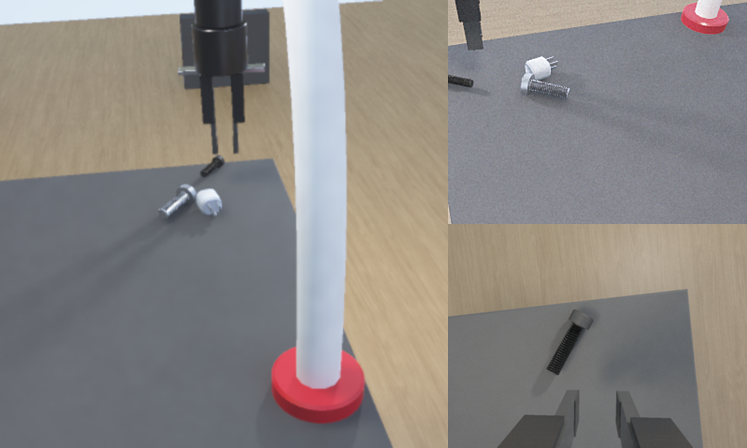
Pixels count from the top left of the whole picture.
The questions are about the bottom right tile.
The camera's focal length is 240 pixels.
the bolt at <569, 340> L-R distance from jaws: 2.3 centimeters left
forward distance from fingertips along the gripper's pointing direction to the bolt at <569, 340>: 4.0 centimeters
